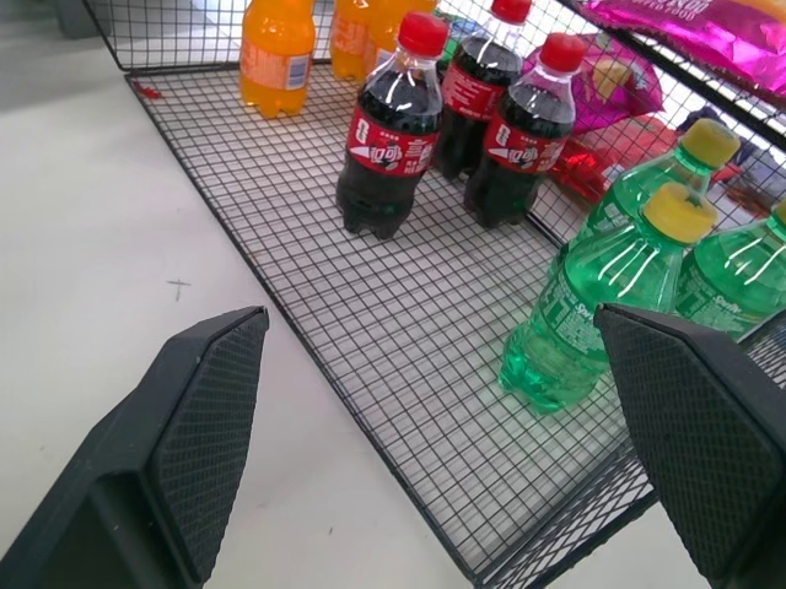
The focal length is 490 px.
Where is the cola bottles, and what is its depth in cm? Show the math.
Location: (389, 128)
Endpoints: (352, 114), (438, 135)
Span in pixels = √((438 - 352)² + (135 - 114)²) = 89 px
Physical span ≈ 5.9 cm
Depth = focal length · physical span / span in pixels = 490 · 5.9 / 89 = 32.5 cm
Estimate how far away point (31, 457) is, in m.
0.222
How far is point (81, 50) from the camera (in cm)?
44.0
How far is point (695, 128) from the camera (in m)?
0.293
